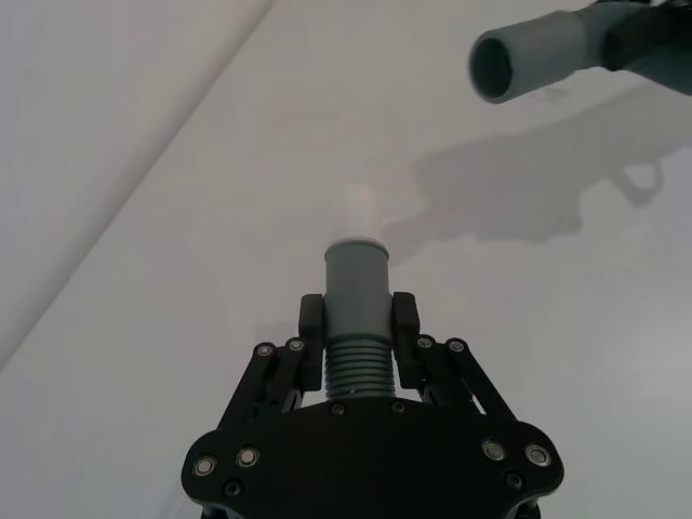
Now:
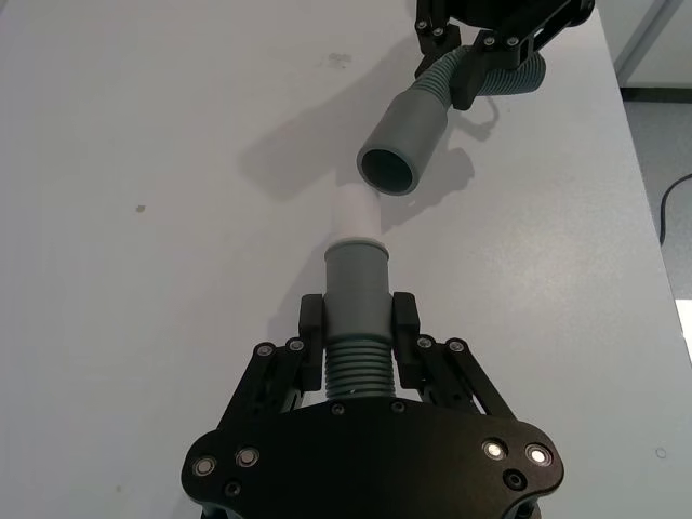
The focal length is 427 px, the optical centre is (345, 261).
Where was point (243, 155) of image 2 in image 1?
[443, 169]
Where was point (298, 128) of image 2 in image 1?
[499, 153]
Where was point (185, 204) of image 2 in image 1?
[384, 204]
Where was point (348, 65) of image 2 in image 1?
[560, 99]
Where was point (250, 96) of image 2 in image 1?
[457, 117]
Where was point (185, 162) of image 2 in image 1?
[389, 167]
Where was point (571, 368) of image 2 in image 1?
out of view
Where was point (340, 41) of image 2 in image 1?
hidden
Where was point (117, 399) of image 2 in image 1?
hidden
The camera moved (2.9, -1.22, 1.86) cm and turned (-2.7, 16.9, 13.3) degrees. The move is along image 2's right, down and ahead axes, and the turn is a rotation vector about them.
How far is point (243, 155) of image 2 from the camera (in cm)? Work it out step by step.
Match in image 1: (443, 169)
Lens distortion: small
Without the rotation = (443, 169) rotated by (2.7, -16.9, -13.3) degrees = (291, 144)
Disparity in x = 291 − 243 = 48 px
Pixels from centre = 291 − 345 = -54 px
Depth = (focal length × move right − pixels from centre × move ahead) ÷ disparity = (427 × 2.9 − (-54) × 1.86) ÷ 48 = (1238.3 − (-100.44)) ÷ 48 = 1338.74 ÷ 48 = 27.9 cm
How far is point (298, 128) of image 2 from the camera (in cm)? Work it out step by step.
Match in image 1: (499, 153)
Lens distortion: small
Without the rotation = (499, 153) rotated by (2.7, -16.9, -13.3) degrees = (339, 120)
Disparity in x = 339 − 298 = 41 px
Pixels from centre = 339 − 345 = -6 px
Depth = (focal length × move right − pixels from centre × move ahead) ÷ disparity = (427 × 2.9 − (-6) × 1.86) ÷ 41 = (1238.3 − (-11.16)) ÷ 41 = 1249.46 ÷ 41 = 30.5 cm
